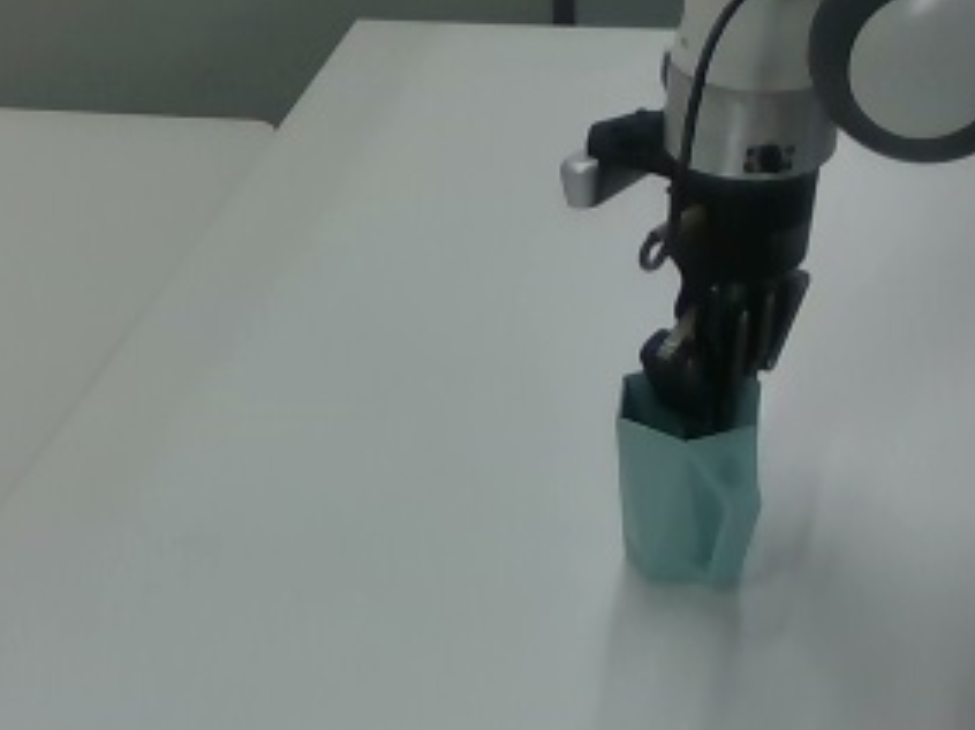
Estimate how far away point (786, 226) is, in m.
1.08
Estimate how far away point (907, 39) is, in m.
0.91
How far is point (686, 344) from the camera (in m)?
1.10
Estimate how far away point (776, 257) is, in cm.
109.4
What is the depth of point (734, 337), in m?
1.13
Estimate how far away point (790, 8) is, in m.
1.00
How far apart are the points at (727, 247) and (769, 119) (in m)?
0.08
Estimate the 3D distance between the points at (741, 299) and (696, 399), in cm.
5.8
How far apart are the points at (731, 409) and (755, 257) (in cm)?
12.8
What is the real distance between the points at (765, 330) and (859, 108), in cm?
23.4
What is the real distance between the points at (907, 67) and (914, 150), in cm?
4.5
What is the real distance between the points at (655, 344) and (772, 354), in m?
0.11
